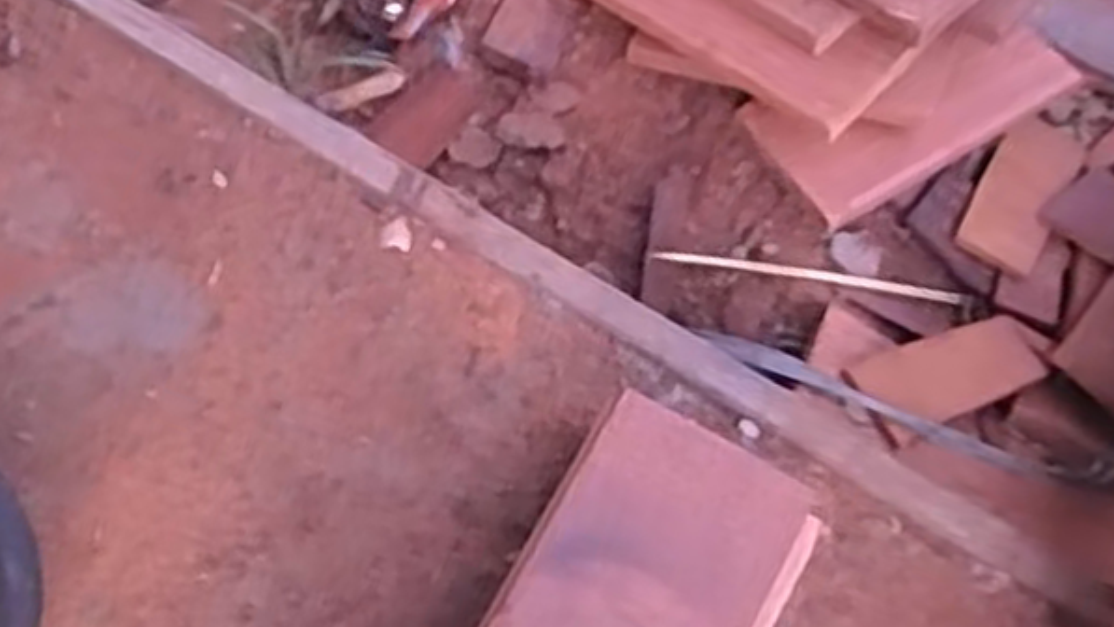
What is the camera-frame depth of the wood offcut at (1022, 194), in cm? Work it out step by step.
Opposite edges: (1052, 125), (987, 262)
Actual size across the view ≈ 6.3 cm
Size in pixels = √((1052 − 987)² + (262 − 125)²) = 152 px
Focal length ≈ 1320 px
Depth = focal length × actual size ÷ size in pixels = 1320 × 6.3 ÷ 152 = 54.7 cm
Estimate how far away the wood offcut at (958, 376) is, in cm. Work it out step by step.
Opposite edges: (864, 393), (1033, 335)
Actual size across the view ≈ 6.7 cm
Size in pixels = √((1033 − 864)² + (393 − 335)²) = 179 px
Depth = focal length × actual size ÷ size in pixels = 1320 × 6.7 ÷ 179 = 49.4 cm
